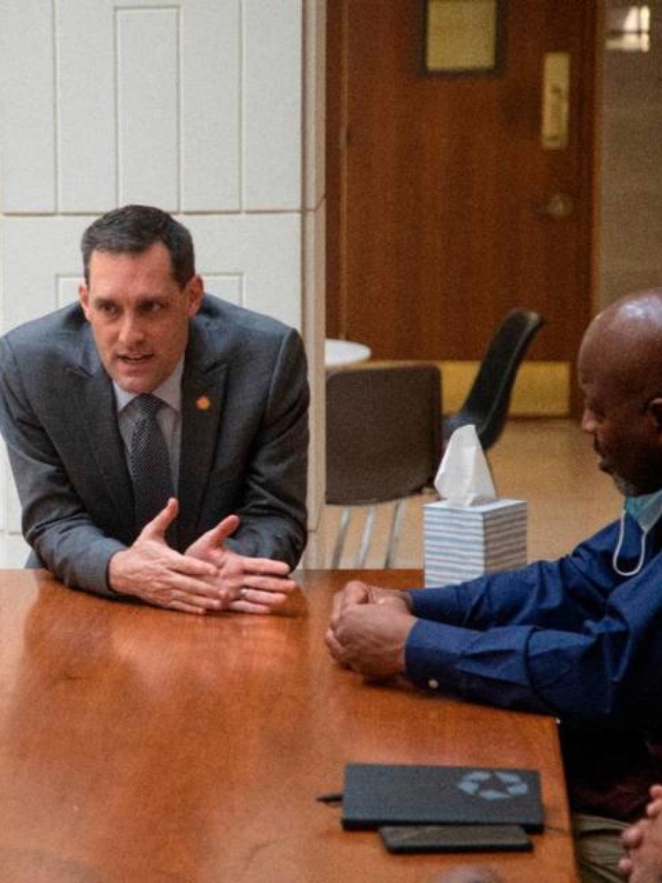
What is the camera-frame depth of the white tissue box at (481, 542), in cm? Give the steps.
Edges: (422, 542), (527, 542)
True span across the view ≈ 18.2 cm
Apparent span = 527 - 422 = 105 px
Focal length ≈ 1900 px
Depth = focal length * true span / apparent span = 1900 * 18.2 / 105 = 329.3 cm
